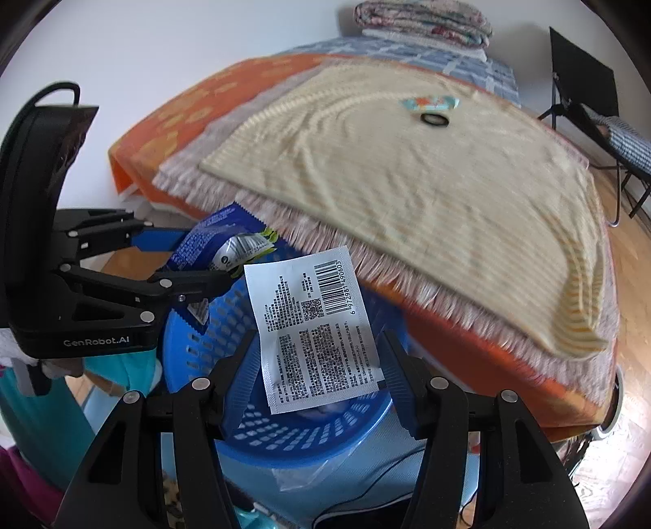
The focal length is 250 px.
Between pixel (372, 141) and pixel (272, 242), the one that comes first in depth is pixel (272, 242).
In this image, the depth of pixel (354, 64) is roughly 0.421 m.
Measured in 3D, the distance from pixel (326, 180) to pixel (354, 64) is 0.423 m.
Between pixel (414, 232) and pixel (345, 357), the more distant from the lens is pixel (414, 232).
Between pixel (223, 79) and pixel (414, 232), the distance is 0.773 m.
In this photo, of pixel (223, 79) and pixel (326, 180), the one closer to the camera is pixel (326, 180).
